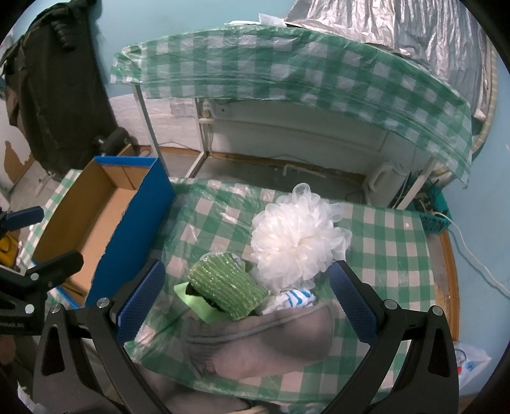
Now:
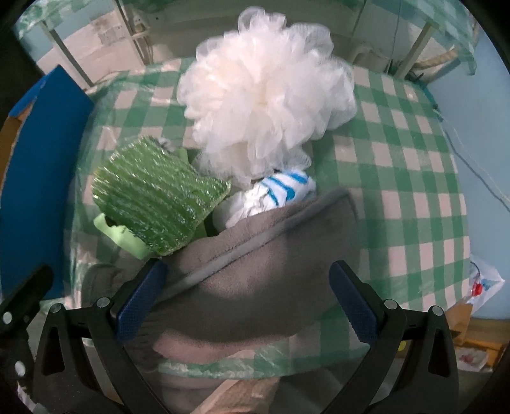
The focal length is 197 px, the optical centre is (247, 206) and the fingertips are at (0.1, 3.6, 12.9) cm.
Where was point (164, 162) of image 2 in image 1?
[237, 273]
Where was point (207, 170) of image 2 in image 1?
[258, 280]
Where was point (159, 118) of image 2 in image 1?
[228, 233]
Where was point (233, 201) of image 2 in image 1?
[269, 300]
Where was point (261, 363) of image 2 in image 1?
[263, 390]
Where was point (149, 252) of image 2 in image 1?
[218, 315]
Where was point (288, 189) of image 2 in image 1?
[299, 299]
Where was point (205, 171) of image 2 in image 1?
[256, 280]
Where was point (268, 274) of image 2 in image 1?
[281, 338]
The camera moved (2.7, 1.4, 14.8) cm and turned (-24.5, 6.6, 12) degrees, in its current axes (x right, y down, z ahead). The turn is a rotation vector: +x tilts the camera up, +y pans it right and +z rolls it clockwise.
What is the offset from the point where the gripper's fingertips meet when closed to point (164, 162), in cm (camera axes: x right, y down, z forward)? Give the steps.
In image 1: (237, 273)
Lens distortion: too large to triangulate
Estimated depth ≈ 14.3 cm
Right of the camera ≈ -6.5 cm
Down from the camera ≈ -3.4 cm
From the fingertips = (right, down, depth) - fingertips = (-6.5, -3.4, 14.3) - (0.1, 3.6, 12.9) = (-6.6, -7.0, 1.4) cm
Is that point where the fingertips would close? no
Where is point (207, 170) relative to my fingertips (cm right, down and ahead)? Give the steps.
In image 1: (258, 280)
Lens distortion: too large to triangulate
Estimated depth ≈ 17.9 cm
Right of the camera = (x - centre x) · depth / focal length = (207 - 247) · 17.9 / 197 = -3.6 cm
Down from the camera = (y - centre y) · depth / focal length = (170 - 206) · 17.9 / 197 = -3.3 cm
From the fingertips = (right, down, depth) - fingertips = (-3.6, -3.3, 17.9) - (0.1, 3.6, 12.9) = (-3.7, -6.9, 5.0) cm
Is that point where the fingertips would close? no
